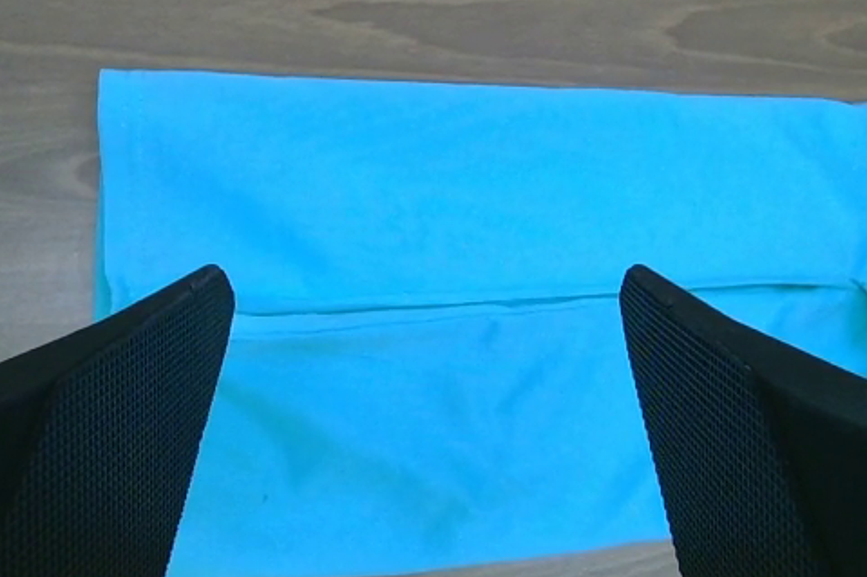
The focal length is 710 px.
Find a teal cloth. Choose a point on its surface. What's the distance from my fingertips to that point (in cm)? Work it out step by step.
Where the fingertips would meet: at (421, 282), depth: about 14.9 cm
Teal cloth: at (424, 243), depth: about 32.6 cm
Ahead = object depth - fingertip depth = 32.6 - 14.9 = 17.7 cm
Right of the fingertips: about -0.6 cm
Down from the fingertips: about 0.4 cm
Distance = sqrt(ahead^2 + right^2 + down^2) = sqrt(17.7^2 + (-0.6)^2 + 0.4^2) = 17.7 cm
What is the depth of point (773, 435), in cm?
8.0
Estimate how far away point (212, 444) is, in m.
0.291
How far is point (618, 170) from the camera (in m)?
0.358
